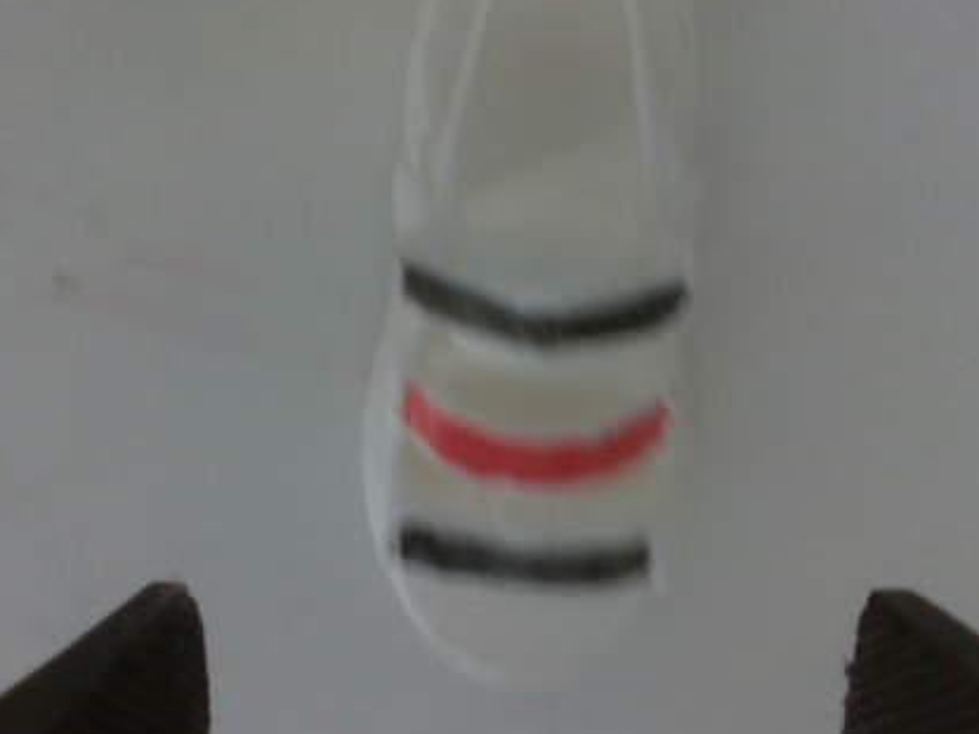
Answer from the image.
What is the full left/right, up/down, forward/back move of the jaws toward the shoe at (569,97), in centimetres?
right 1.2 cm, up 5.4 cm, forward 9.0 cm
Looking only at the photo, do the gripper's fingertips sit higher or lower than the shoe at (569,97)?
lower
